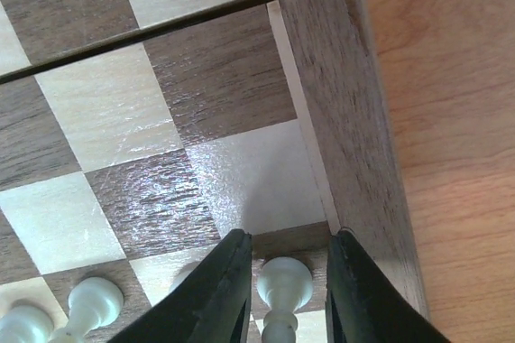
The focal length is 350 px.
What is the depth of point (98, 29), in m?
0.083
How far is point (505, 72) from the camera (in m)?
0.104
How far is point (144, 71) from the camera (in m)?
0.086
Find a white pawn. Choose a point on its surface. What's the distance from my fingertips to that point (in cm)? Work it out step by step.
Where the fingertips would meet: pixel (293, 251), depth ≈ 9.5 cm
White pawn: pixel (285, 280), depth ≈ 9.5 cm
Forward = object depth − fingertip depth = 9.5 − 9.5 = 0.0 cm
Right of the fingertips ≈ -0.2 cm
Down from the fingertips ≈ 0.8 cm
Distance = √(forward² + right² + down²) = √(0.0² + (-0.2)² + 0.8²) = 0.8 cm
